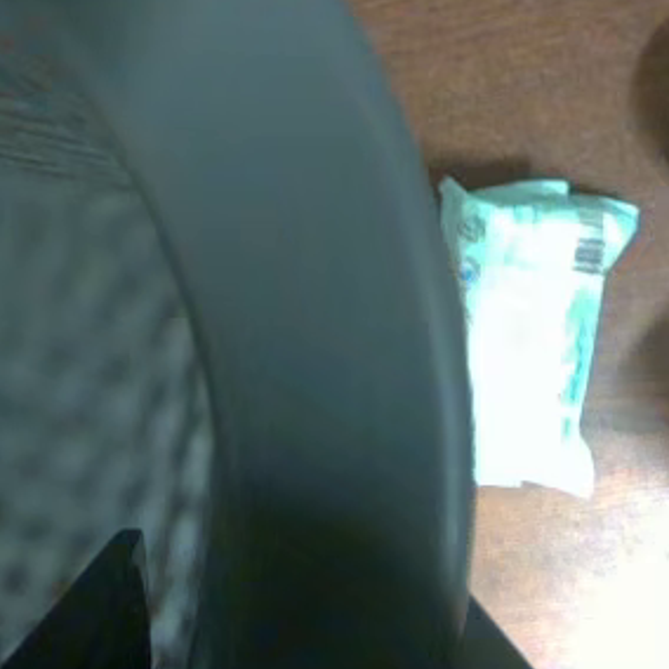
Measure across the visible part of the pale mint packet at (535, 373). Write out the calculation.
Real span ≈ 12.0 cm
Edges: (533, 480), (539, 181)
Span in pixels = √((539 - 533)² + (480 - 181)²) = 299 px
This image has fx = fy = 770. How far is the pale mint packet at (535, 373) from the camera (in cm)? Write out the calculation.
Depth = focal length × real span / span in pixels = 770 × 12.0 / 299 = 30.9 cm
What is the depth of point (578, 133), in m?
0.317
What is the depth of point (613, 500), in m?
0.327
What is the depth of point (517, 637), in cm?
33.5
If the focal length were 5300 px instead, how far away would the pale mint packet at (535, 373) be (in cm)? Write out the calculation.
Depth = focal length × real span / span in pixels = 5300 × 12.0 / 299 = 212.7 cm
